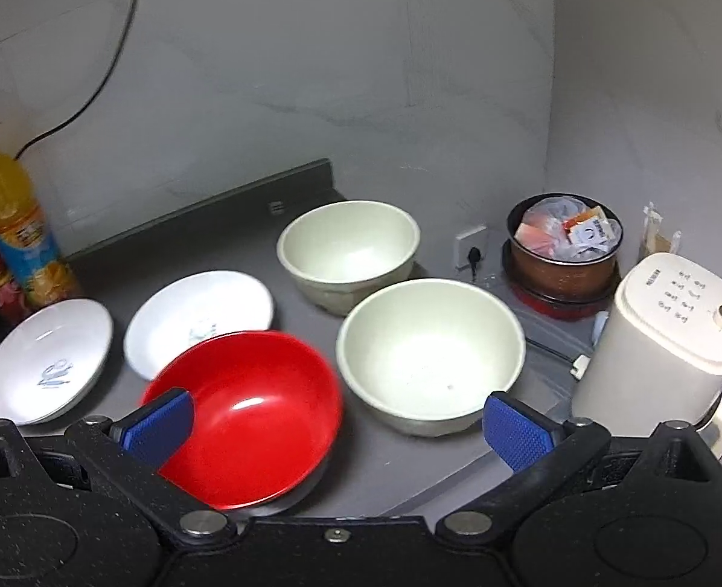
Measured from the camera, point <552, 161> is 36.2 inches away.
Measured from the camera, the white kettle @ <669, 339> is 15.9 inches away.
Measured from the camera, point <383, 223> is 19.9 inches away.
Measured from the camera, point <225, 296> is 19.6 inches away.
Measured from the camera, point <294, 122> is 24.5 inches away.
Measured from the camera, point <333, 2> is 21.2 inches away.
